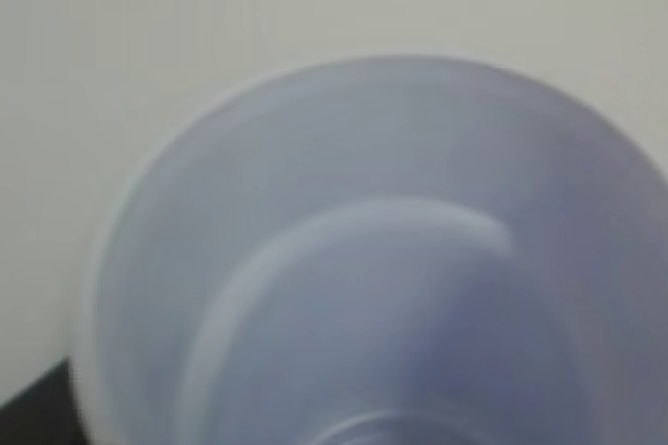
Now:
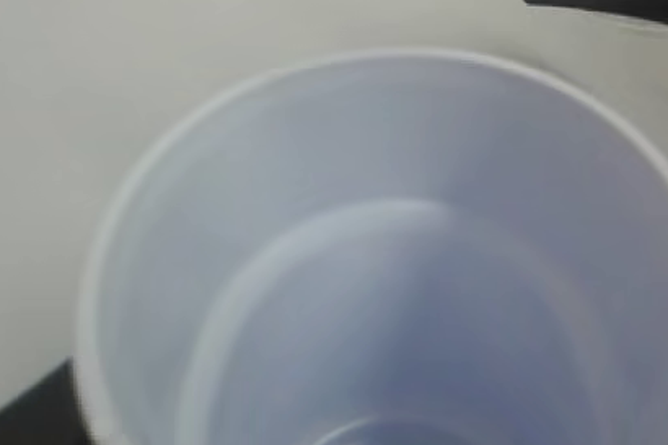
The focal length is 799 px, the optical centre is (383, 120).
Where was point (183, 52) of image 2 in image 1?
out of view
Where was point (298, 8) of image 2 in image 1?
out of view
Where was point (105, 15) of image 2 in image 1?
out of view
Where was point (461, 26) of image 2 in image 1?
out of view
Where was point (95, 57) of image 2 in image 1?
out of view
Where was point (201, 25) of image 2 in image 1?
out of view
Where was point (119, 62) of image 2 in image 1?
out of view
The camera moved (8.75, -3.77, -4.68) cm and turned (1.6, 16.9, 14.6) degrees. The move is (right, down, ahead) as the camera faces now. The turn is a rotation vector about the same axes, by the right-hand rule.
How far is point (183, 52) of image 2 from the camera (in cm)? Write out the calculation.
In image 1: out of view, so can't triangulate
Depth by eye ~ 34.4 cm
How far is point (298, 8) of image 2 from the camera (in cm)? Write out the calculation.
In image 1: out of view, so can't triangulate
Depth by eye ~ 36.4 cm
